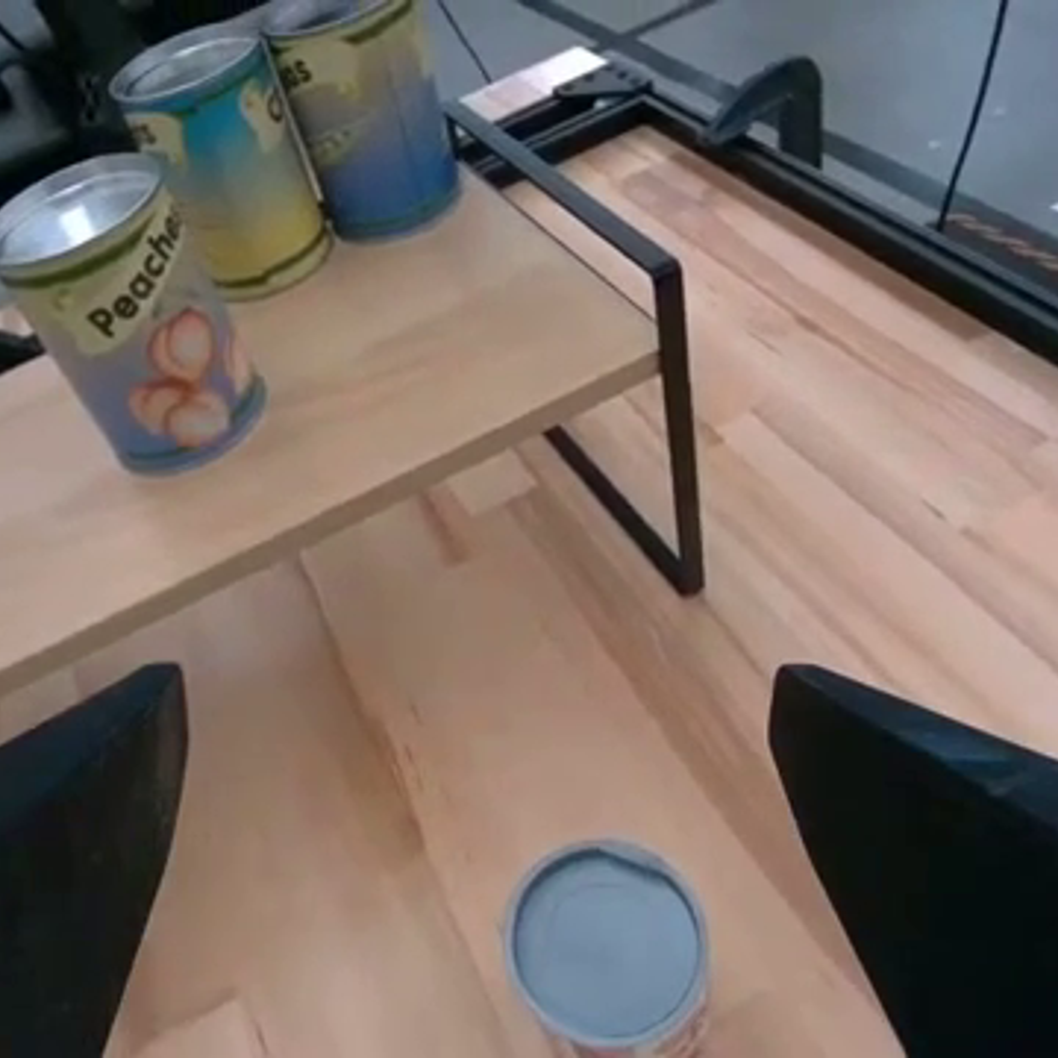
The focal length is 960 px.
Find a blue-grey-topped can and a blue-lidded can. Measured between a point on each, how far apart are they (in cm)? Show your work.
Blue-grey-topped can: pixel (603, 930), depth ~ 30.7 cm
Blue-lidded can: pixel (348, 45), depth ~ 38.0 cm
Gap across the image ~ 33.4 cm
Depth gap = 38.0 - 30.7 = 7.3 cm
Straight-line distance = sqrt(gap across the image**2 + depth gap**2) = sqrt(33.4**2 + 7.3**2) = 34.2 cm
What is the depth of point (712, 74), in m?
2.668
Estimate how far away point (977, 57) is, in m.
2.344
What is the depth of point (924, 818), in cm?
8.1
